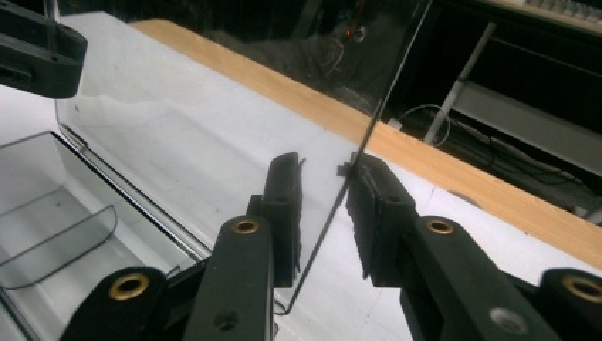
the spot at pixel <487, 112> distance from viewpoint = 1360 millimeters
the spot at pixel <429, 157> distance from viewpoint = 350 millimeters
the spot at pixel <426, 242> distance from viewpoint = 64 millimeters
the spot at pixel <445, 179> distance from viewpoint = 324 millimeters
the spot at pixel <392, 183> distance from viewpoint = 82 millimeters
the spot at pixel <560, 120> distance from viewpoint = 1223 millimeters
